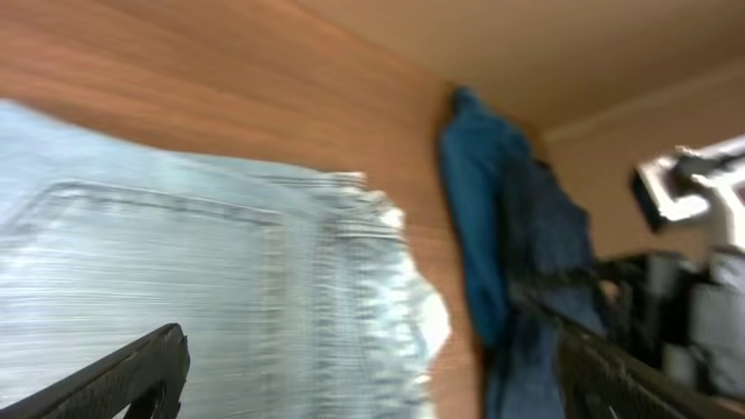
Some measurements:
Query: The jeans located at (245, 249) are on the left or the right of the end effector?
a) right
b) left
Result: b) left
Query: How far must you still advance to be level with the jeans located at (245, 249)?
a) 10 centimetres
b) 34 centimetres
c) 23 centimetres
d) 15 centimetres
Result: d) 15 centimetres
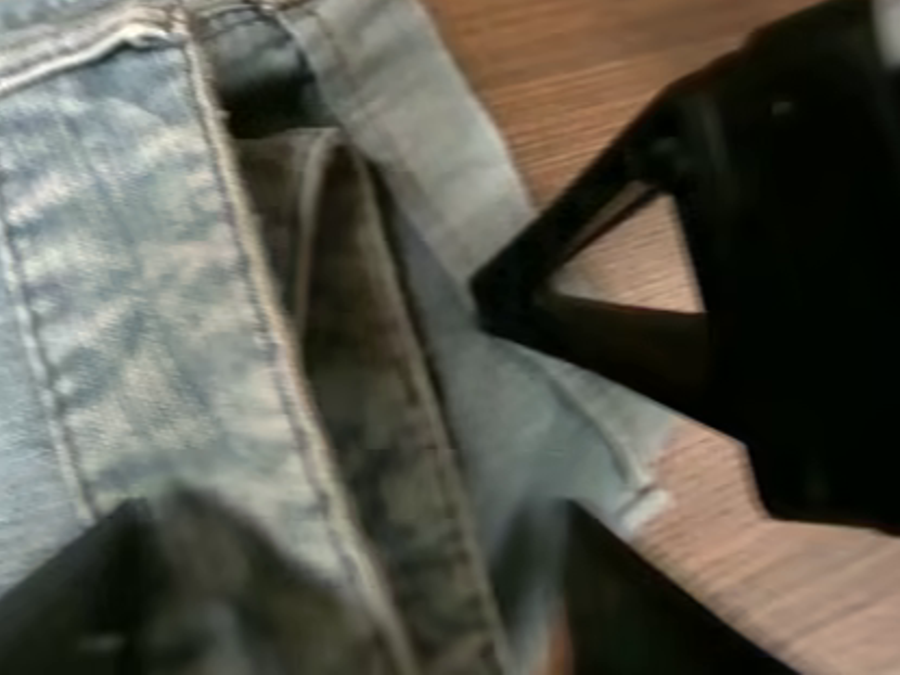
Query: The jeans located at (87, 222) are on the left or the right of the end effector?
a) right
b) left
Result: b) left
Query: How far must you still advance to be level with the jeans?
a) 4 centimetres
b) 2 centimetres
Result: a) 4 centimetres
